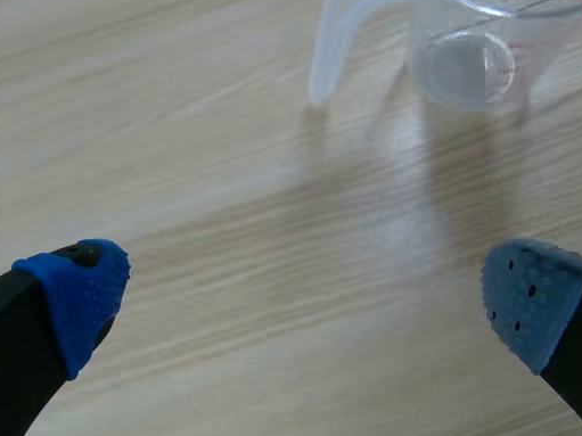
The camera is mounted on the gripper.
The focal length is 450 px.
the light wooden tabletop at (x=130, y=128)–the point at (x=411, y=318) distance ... 21 cm
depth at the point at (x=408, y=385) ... 21 cm
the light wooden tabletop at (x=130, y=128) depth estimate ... 29 cm
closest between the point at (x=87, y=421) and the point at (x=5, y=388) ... the point at (x=5, y=388)
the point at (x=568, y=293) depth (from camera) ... 8 cm
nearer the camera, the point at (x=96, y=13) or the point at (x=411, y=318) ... the point at (x=411, y=318)
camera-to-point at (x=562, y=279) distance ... 8 cm
